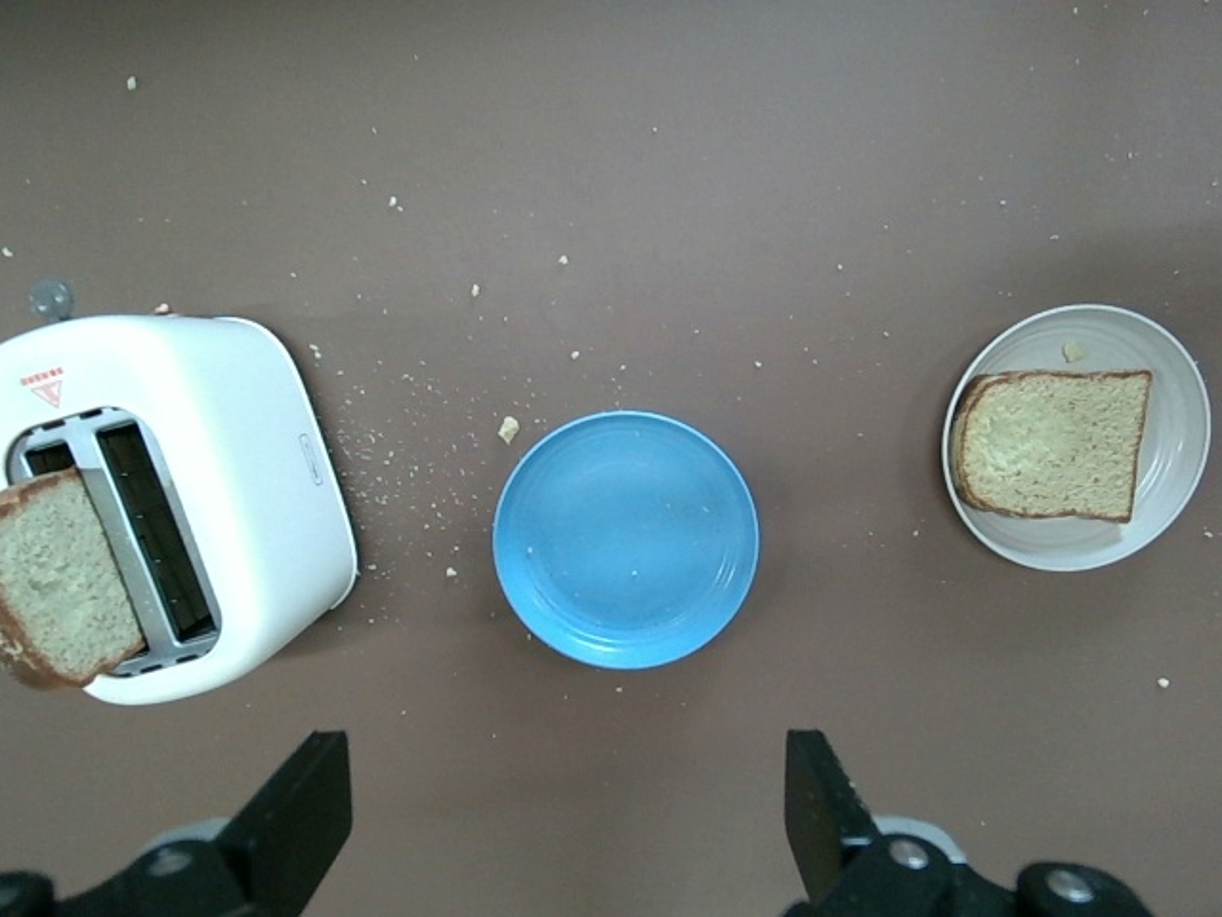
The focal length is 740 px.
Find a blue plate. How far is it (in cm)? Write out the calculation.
Position in the image: (629, 539)
Opposite edges: (493, 540), (758, 540)
Size in the image = 758 - 493 = 265 px
True size ≈ 19.8 cm
Distance = focal length · true size / size in the image = 740 · 19.8 / 265 = 55.3 cm
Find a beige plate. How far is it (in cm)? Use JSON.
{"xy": [1070, 547], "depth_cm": 55.9}
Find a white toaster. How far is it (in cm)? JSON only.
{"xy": [230, 478], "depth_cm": 41.8}
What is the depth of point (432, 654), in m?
0.589
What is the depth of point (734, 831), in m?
0.610
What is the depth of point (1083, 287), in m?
0.542
